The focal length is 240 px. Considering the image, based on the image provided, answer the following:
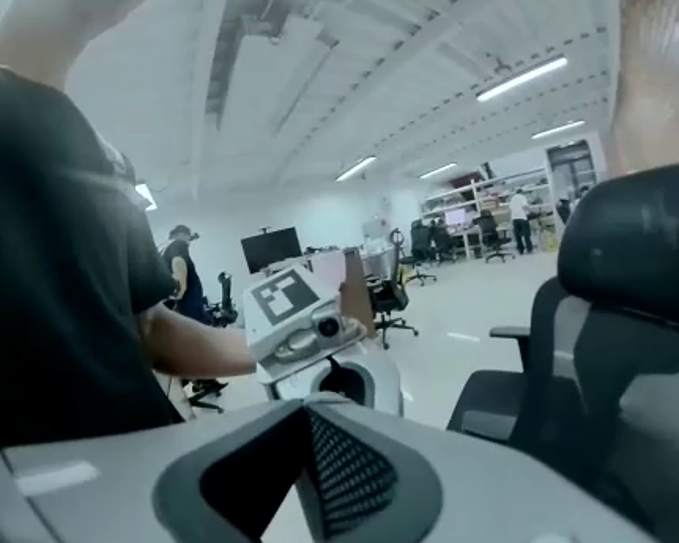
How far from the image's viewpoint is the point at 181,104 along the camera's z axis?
5.839ft

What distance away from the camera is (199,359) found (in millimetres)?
298

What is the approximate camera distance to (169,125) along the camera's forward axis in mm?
1972

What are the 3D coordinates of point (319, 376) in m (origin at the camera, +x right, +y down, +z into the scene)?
(-0.014, 0.080, 0.169)

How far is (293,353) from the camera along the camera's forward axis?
0.592ft

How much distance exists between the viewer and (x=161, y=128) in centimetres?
195.7

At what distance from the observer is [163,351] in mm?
288

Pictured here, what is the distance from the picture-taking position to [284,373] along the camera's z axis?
17.3 cm

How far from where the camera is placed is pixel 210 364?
0.299m

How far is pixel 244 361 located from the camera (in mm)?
301
